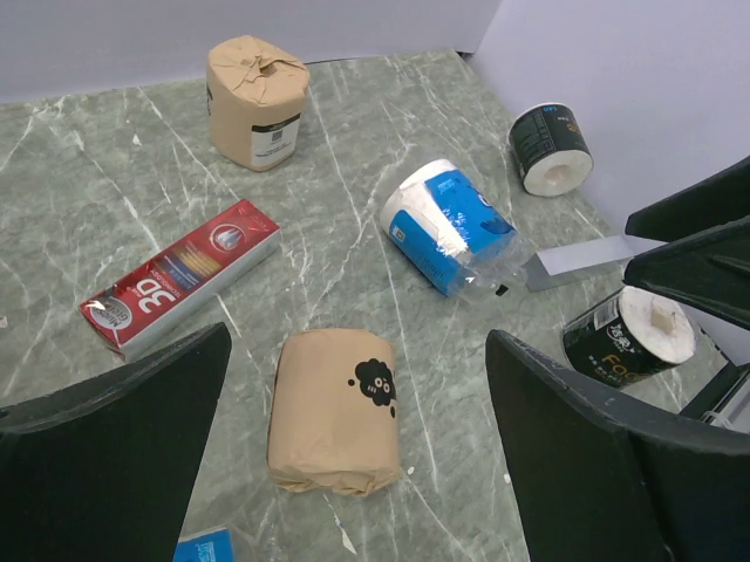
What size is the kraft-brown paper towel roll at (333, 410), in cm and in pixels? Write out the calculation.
Physical size ≈ 12.6 cm
Endpoints: (333, 329), (333, 491)
Size in pixels = 491 - 329 = 162 px
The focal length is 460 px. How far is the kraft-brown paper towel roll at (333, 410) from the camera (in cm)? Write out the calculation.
Distance = focal length * physical size / size in pixels = 460 * 12.6 / 162 = 35.8 cm
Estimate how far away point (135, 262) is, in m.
0.468
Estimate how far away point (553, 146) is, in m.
0.643
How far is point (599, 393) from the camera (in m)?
0.092
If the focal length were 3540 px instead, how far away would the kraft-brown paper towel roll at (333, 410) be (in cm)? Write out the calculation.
Distance = focal length * physical size / size in pixels = 3540 * 12.6 / 162 = 275.3 cm
